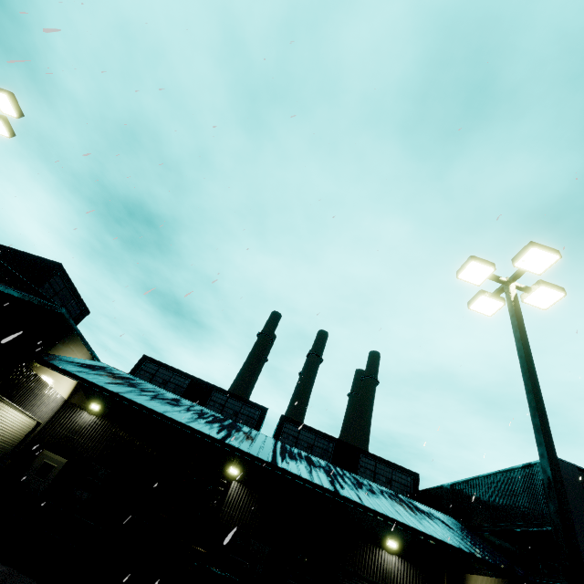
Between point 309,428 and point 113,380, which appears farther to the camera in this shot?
point 309,428

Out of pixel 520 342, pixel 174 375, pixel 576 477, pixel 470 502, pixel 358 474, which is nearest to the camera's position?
pixel 520 342

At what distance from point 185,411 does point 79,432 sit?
704cm

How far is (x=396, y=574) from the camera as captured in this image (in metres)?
15.3

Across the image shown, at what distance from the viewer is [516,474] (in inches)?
581

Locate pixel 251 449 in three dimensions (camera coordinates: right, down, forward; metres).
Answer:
(-1.82, 7.07, 13.11)

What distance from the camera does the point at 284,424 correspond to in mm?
21984

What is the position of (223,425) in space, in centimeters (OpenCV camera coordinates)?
(-371, 720, 1573)

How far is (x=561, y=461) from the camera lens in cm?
1290

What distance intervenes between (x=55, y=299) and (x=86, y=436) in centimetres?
845

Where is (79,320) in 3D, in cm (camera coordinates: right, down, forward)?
(-1491, 202, 2052)

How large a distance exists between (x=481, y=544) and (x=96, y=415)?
21.5 metres

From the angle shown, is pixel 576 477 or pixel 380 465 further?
pixel 380 465

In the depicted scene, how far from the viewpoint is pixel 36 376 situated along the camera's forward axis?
14969 millimetres

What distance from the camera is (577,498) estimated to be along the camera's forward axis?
12.0m

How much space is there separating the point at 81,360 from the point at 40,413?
10.9 feet

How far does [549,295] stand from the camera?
24.5ft

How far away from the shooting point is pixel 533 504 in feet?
43.7

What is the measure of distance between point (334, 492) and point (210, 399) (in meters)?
13.2

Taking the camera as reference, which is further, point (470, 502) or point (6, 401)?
point (470, 502)

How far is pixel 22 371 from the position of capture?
46.3 feet

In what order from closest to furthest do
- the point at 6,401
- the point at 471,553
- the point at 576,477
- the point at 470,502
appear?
the point at 471,553 < the point at 576,477 < the point at 6,401 < the point at 470,502

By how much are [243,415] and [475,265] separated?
766 inches
